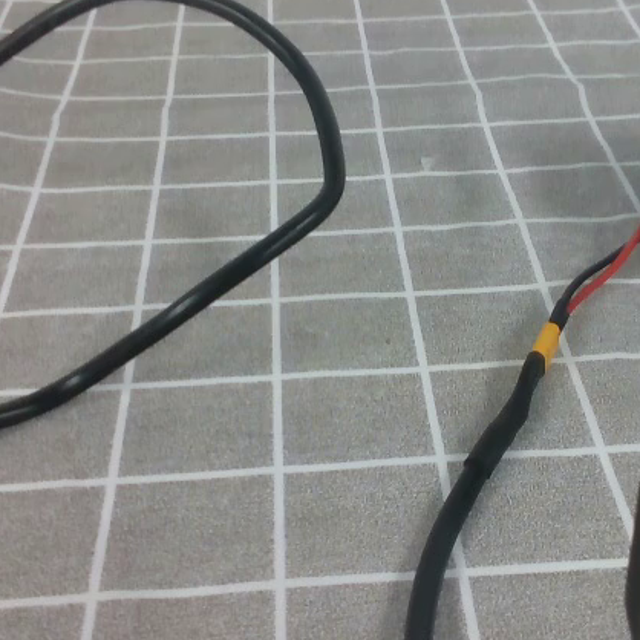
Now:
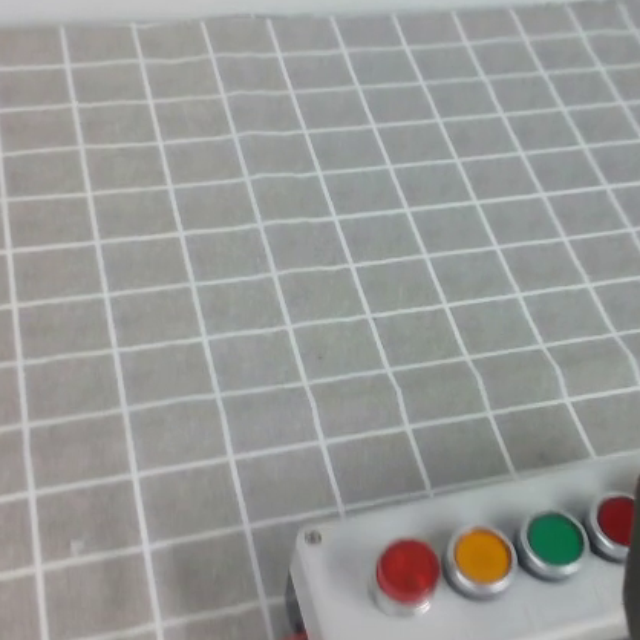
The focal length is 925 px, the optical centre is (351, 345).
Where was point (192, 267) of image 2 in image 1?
[535, 0]
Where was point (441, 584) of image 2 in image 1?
out of view
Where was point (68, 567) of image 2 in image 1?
[418, 177]
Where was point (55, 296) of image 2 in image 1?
[398, 14]
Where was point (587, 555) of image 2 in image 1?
out of view
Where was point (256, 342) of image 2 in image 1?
[610, 46]
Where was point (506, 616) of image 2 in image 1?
out of view
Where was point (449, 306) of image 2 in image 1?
out of view
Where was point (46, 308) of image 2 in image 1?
[389, 21]
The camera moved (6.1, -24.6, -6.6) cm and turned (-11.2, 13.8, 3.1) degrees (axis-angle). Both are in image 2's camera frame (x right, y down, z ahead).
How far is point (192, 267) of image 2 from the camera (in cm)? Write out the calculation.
In image 1: (535, 0)
Lens distortion: small
With the camera's turn undone = (535, 0) rotated by (11.2, -13.8, -3.1) degrees = (291, -222)
Parallax in y = -222 − 267 = -489 px
Pixels from centre = -222 − 345 = -567 px
Depth = (focal length × move down − pixels from centre × move ahead) ÷ parallax = (925 × (-24.6) − (-567) × (-6.6)) ÷ (-489) = (-22755 − 3742.2) ÷ (-489) = -26497.2 ÷ (-489) = 54.2 cm
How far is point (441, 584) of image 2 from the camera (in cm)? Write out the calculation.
In image 1: out of view, so can't triangulate
Estimated depth ≈ 37.6 cm
